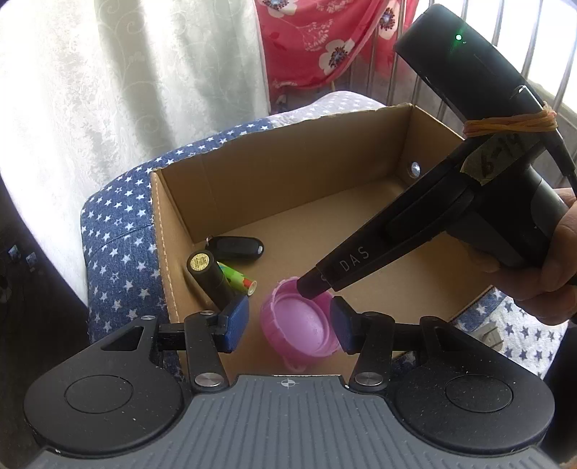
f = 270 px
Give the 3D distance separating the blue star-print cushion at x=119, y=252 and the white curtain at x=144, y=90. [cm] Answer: 60.1 cm
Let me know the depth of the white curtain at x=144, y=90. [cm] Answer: 62.2 cm
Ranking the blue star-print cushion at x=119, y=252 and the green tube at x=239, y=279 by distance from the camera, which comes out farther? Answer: the blue star-print cushion
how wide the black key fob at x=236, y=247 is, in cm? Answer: 2.6 cm
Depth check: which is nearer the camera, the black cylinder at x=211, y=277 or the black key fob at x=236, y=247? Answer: the black cylinder
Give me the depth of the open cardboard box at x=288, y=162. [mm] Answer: 268 mm
